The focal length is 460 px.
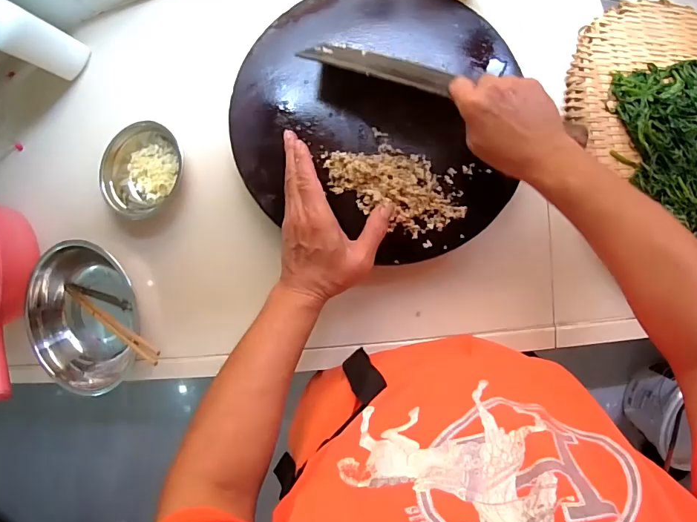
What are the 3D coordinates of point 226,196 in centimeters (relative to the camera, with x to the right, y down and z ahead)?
(-16.7, -9.1, 61.3)

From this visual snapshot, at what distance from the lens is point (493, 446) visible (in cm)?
27.7

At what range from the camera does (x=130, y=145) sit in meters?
0.607

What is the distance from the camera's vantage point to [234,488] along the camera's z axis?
362mm

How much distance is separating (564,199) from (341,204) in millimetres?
254

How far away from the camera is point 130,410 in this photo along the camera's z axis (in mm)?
1467

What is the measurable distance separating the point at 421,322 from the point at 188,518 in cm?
37.3

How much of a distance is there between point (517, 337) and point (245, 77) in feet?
1.573

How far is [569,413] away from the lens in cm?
31.6

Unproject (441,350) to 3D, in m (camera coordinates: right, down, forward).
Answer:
(0.089, 0.085, 0.423)

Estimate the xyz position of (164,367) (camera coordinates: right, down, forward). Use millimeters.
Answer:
(-263, 145, 601)

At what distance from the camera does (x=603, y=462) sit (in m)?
0.237

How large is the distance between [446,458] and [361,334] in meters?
0.311

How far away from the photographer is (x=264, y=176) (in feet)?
1.751

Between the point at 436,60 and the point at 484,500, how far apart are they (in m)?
0.482

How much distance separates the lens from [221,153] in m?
0.611

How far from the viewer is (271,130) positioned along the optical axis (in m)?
0.526

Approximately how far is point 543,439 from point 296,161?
0.353 m
